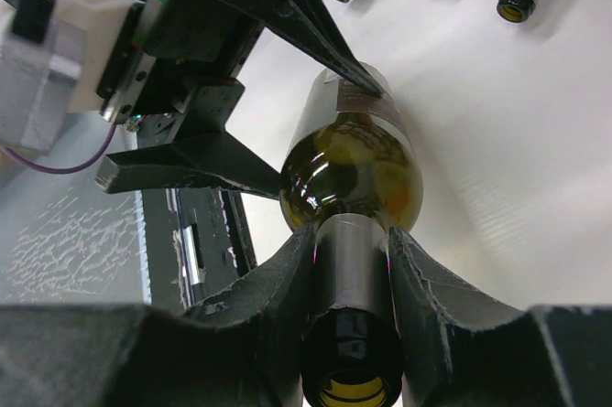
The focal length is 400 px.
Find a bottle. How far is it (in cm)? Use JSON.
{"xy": [352, 191], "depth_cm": 17.3}
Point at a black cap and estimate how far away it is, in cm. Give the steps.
Location: (517, 5)
Endpoints: (499, 0), (532, 13)
Size in the image = √((532 − 499)² + (13 − 0)²) = 35 px
Physical size ≈ 2.7 cm
Depth = focal length × physical size ÷ size in the image = 400 × 2.7 ÷ 35 = 30.9 cm
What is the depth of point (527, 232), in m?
0.278
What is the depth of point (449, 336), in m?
0.061
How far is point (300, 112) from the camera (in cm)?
42.4
